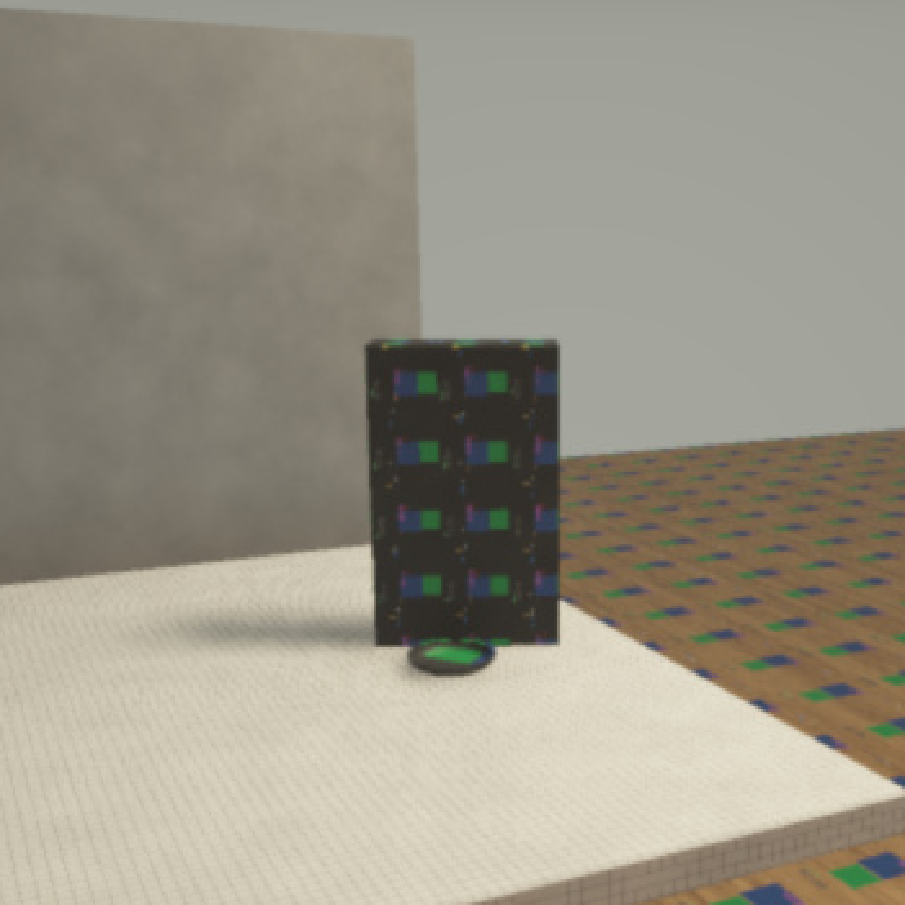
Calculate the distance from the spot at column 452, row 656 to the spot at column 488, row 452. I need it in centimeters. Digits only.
17
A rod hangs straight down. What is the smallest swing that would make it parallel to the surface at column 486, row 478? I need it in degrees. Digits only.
0
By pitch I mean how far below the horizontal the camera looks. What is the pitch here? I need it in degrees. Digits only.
10
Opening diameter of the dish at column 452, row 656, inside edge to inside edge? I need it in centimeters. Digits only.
7
